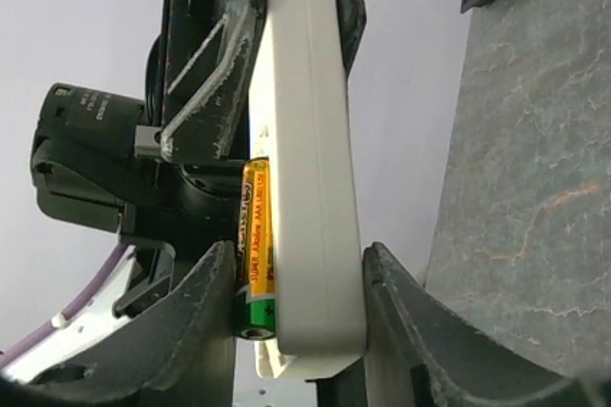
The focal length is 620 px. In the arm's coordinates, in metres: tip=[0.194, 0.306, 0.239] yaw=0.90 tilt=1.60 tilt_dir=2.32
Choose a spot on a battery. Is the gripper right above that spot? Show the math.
Battery: at (255, 319)
Where the gripper would land: right of the image
Offset right in the image ≈ 0.002 m
Offset up in the image ≈ -0.022 m
Image right, in the arm's axes = (cos(yaw), sin(yaw)) = (cos(0.90), sin(0.90)) = (0.622, 0.783)
Image up, in the arm's axes = (-sin(yaw), cos(yaw)) = (-0.783, 0.622)
Move = offset right · image right + offset up · image up = 0.002 · (0.622, 0.783) + (-0.022) · (-0.783, 0.622) = (0.018, -0.012) m
Goal = tip + move = (0.194, 0.306) + (0.018, -0.012) = (0.212, 0.294) m
Length of the move = √(0.018² + (-0.012)²) = 0.022 m
Lined up (within 0.02 m)? 0.022 ≥ 0.02, so no
